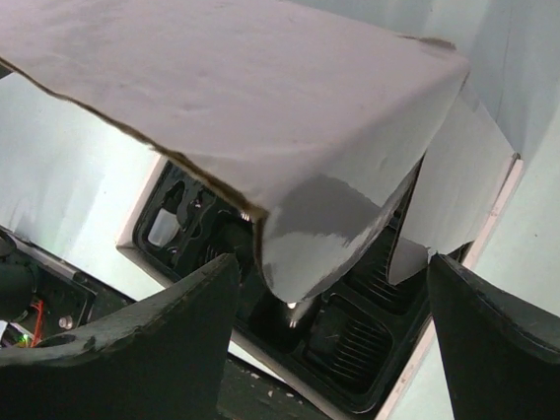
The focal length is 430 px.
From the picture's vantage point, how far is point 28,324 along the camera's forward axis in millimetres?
509

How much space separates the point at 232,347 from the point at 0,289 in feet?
0.855

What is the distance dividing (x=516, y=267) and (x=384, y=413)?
0.139m

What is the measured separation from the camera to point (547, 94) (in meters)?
0.296

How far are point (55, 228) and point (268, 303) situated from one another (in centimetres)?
32.9

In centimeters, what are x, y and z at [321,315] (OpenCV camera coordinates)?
(3.0, 7.5, 29.9)

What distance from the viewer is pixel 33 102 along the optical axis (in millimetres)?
593

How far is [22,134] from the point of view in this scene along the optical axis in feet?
1.941

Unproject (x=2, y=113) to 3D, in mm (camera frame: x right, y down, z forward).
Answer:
(-369, -129, 620)

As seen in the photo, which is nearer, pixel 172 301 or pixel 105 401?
pixel 105 401

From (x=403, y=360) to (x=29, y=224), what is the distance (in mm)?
485

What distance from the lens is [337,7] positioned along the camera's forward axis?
1.307 feet

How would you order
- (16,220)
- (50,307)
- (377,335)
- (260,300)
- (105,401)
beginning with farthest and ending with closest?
(16,220) > (50,307) > (260,300) > (377,335) > (105,401)

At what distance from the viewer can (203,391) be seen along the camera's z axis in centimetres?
11.3

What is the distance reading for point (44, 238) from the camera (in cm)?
53.5

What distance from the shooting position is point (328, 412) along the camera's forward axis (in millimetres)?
282

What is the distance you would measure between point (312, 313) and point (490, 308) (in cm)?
22.2

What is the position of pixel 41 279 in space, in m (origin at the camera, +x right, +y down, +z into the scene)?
(-0.265, 0.078, 0.510)

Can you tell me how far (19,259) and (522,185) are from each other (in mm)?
538

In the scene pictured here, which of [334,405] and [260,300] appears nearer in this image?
[334,405]

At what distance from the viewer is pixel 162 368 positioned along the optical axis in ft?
0.285

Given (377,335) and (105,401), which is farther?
(377,335)

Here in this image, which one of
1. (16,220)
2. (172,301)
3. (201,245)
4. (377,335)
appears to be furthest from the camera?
(16,220)
